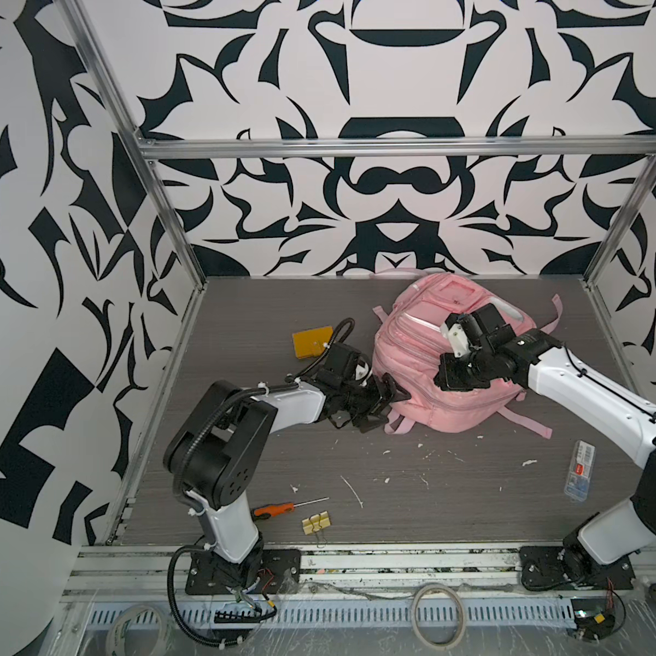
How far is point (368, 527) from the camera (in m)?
0.81
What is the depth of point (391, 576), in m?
0.76
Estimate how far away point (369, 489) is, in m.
0.86
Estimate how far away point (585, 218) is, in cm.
114.3
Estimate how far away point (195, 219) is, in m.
1.13
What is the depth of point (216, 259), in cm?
123.5
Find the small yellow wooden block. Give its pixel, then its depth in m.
(312, 524), 0.786 m
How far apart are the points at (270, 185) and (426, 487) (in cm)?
80.8
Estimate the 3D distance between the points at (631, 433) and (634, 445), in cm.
1.4
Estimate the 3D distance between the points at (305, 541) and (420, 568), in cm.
22.2
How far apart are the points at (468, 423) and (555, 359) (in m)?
0.35
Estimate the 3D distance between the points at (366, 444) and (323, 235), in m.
0.59
